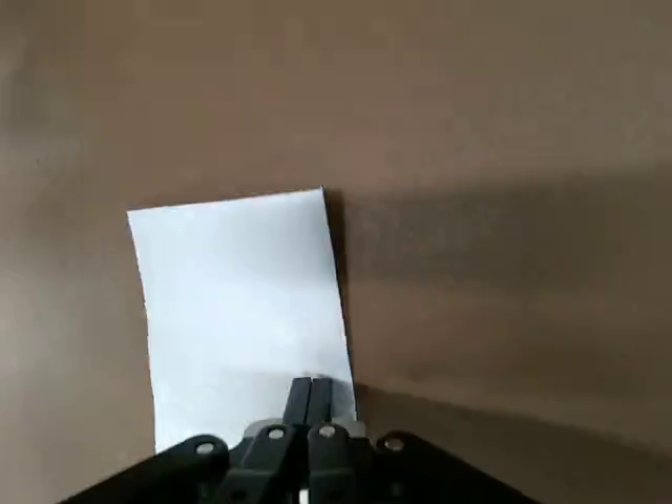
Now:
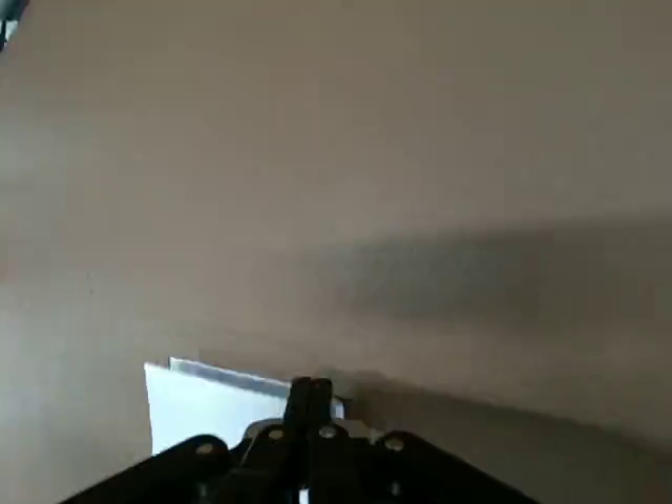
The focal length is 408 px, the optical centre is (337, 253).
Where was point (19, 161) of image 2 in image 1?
out of view
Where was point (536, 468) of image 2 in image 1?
[558, 212]
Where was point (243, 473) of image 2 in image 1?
on the gripper
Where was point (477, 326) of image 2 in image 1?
[487, 49]
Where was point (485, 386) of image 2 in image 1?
[496, 126]
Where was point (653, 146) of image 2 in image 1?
out of view
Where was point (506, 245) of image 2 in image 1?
out of view
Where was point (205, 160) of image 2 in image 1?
out of view
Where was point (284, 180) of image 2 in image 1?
out of view
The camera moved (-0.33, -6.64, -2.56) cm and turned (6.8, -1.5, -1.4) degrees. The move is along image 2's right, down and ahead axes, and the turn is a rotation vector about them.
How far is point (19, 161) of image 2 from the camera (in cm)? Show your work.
In image 1: out of view, so can't triangulate
Estimated depth ≈ 42.1 cm
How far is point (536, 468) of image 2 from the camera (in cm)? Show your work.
In image 1: (558, 212)
Lens distortion: small
Corrected for the turn = (558, 212) rotated by (-6.8, 1.5, 1.4) degrees = (571, 266)
Parallax in y = 266 − 468 = -202 px
Pixels from centre = 266 − 253 = 13 px
Depth = (focal length × move down − pixels from centre × move ahead) / parallax = (408 × (-6.64) − 13 × (-2.56)) / (-202) = (-2709.12 − (-33.28)) / (-202) = -2675.84 / (-202) = 13.2 cm
